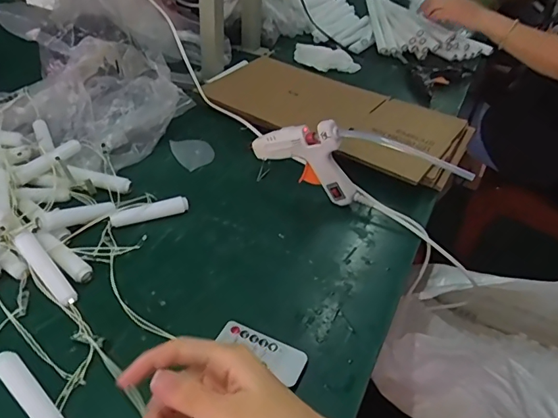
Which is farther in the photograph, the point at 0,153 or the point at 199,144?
the point at 199,144

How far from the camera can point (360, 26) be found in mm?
1169

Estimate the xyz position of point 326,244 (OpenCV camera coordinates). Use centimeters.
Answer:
(5.5, 4.2, 55.0)

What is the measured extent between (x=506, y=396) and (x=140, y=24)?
0.864 metres

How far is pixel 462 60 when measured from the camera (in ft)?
3.729

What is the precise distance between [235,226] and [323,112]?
315 millimetres

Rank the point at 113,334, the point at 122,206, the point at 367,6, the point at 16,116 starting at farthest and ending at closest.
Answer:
the point at 367,6 → the point at 16,116 → the point at 122,206 → the point at 113,334

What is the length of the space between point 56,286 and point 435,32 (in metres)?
0.972

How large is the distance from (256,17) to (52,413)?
33.59 inches

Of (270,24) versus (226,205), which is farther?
(270,24)

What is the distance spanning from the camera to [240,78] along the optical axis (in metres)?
0.833

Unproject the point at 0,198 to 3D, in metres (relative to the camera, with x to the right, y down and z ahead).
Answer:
(-0.305, -0.012, 0.517)

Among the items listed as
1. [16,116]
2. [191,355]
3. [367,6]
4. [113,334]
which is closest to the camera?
[191,355]

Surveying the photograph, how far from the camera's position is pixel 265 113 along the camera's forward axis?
83.1 centimetres

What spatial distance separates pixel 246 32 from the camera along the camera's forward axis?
1.007m

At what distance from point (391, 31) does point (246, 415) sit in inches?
39.70

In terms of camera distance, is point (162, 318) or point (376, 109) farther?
point (376, 109)

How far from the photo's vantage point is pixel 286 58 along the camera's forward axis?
1.012 meters

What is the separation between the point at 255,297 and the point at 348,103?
41.5cm

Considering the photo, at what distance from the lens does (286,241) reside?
0.548 metres

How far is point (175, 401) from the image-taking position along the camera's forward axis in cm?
27.6

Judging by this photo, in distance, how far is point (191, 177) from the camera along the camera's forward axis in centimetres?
64.4

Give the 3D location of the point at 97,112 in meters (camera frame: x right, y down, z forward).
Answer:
(-0.262, -0.139, 0.680)
